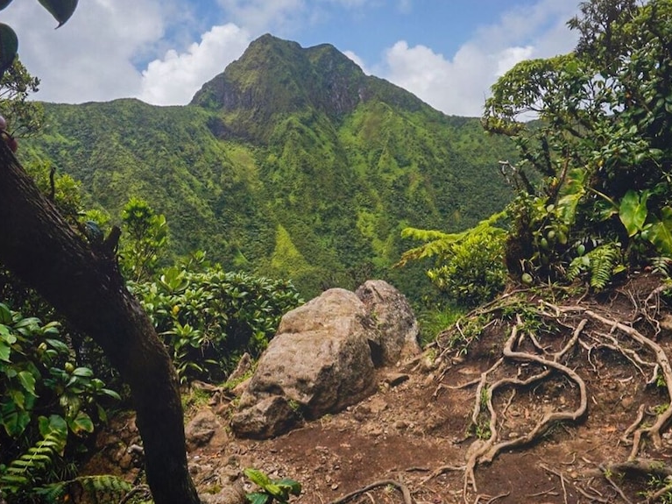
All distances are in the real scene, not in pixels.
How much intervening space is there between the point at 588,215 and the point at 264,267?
5914 cm

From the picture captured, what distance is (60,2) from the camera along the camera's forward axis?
4.79 feet

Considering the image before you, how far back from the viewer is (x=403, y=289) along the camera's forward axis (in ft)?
109

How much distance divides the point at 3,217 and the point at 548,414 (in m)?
5.00

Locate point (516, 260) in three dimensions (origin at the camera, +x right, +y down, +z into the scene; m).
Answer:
(2.88, 0.14, 6.78)

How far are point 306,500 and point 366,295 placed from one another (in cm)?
464

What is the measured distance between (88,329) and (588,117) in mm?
8219

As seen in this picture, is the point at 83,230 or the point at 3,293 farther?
the point at 3,293

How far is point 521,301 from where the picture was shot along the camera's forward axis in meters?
6.13

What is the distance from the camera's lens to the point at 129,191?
59.4 meters

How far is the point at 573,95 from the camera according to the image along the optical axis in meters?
7.23

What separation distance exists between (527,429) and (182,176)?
255 feet

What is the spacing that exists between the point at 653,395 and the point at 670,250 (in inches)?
79.2

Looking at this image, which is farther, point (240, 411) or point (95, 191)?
point (95, 191)

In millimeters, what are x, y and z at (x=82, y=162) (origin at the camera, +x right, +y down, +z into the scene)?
(-39187, -13833, 66003)

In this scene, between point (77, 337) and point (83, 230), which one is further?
point (77, 337)

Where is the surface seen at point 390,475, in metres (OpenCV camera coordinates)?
(0.55, 2.27, 4.33)

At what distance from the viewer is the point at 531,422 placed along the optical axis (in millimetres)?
4719

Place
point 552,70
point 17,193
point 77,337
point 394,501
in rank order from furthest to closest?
point 552,70 → point 77,337 → point 394,501 → point 17,193

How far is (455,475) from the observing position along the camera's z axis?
164 inches

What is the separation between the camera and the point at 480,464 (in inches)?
164

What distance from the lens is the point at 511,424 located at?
4.74 meters

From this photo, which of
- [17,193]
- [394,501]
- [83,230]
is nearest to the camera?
[17,193]
